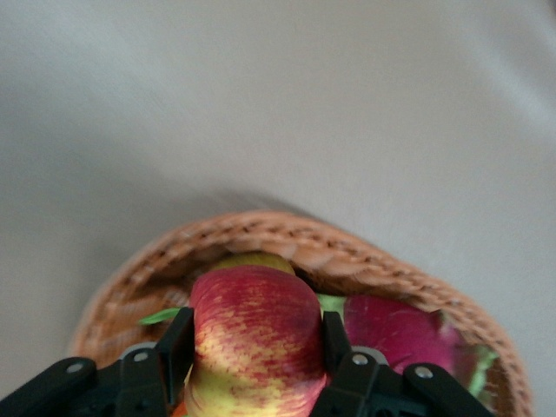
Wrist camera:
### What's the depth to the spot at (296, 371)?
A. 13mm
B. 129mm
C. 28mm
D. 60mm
B

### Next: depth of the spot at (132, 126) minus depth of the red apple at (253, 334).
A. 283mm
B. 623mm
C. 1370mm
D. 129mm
D

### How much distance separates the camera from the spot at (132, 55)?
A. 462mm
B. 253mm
B

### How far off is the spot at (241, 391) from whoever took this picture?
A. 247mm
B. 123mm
B

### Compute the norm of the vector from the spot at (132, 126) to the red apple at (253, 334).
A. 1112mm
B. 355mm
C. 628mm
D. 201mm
D

